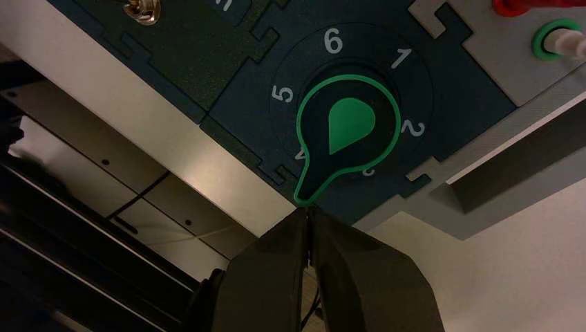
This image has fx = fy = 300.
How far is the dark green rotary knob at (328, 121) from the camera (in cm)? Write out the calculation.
Real span: about 3.9 cm
Edge pixels: (309, 90), (358, 170)
Apparent span = sqrt((358 - 309)^2 + (170 - 90)^2) = 94 px
Depth = focal length * real span / apparent span = 300 * 3.9 / 94 = 12.4 cm
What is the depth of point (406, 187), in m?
0.148
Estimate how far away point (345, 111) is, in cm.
11.5
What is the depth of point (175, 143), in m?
0.270
